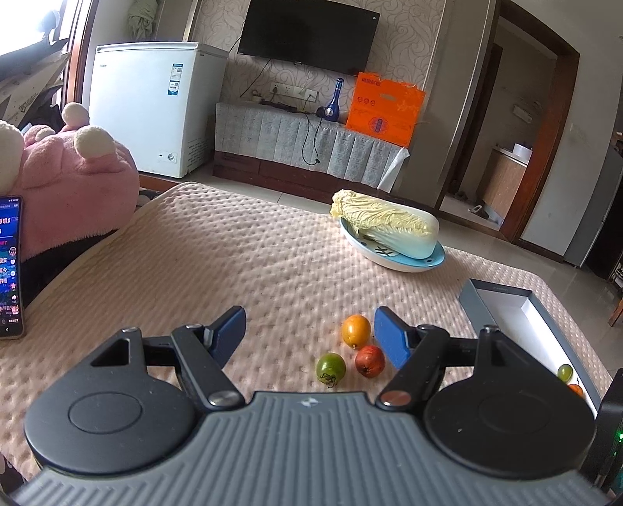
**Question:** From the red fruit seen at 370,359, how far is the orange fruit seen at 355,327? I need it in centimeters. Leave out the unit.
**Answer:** 4

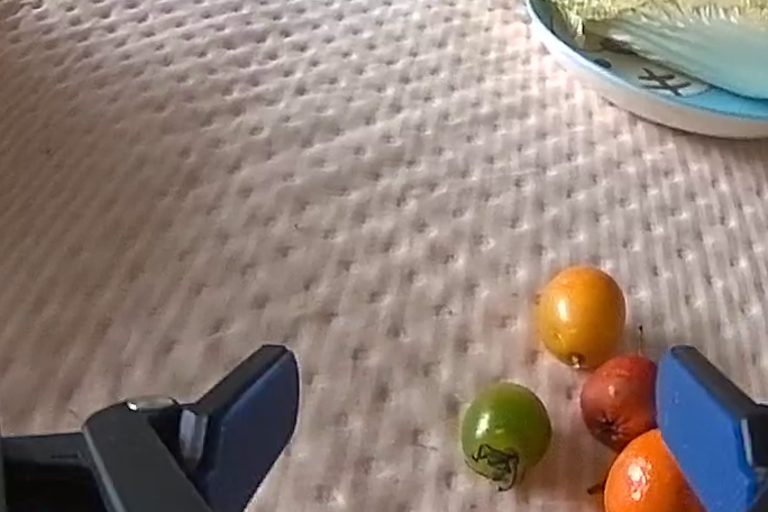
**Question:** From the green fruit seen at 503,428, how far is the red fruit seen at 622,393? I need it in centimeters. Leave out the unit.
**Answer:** 4

